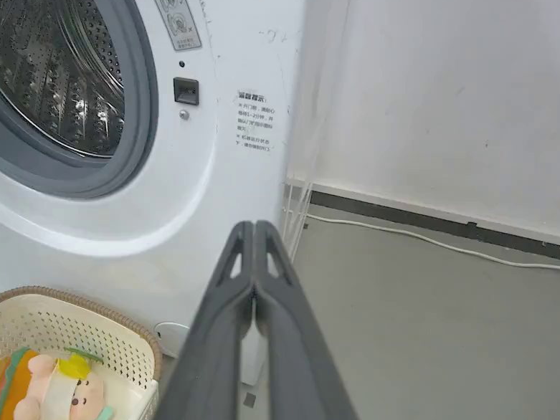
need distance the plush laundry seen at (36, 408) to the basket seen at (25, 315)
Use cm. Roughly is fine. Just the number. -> 15
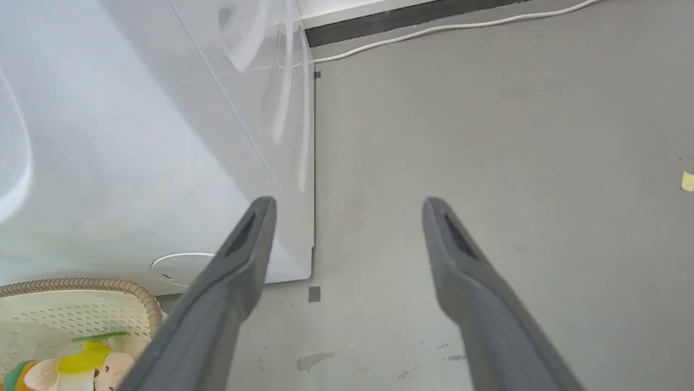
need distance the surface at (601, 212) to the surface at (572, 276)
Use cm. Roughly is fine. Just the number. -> 10
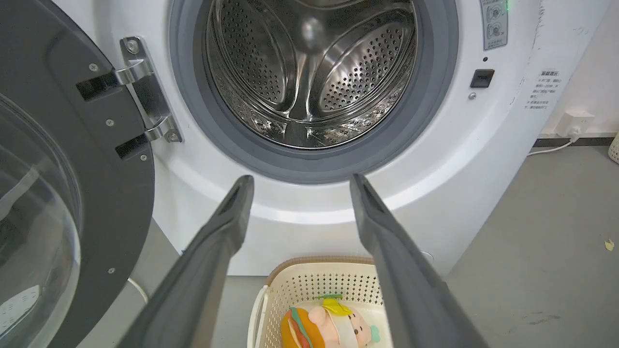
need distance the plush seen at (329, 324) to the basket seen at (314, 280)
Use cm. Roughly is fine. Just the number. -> 8
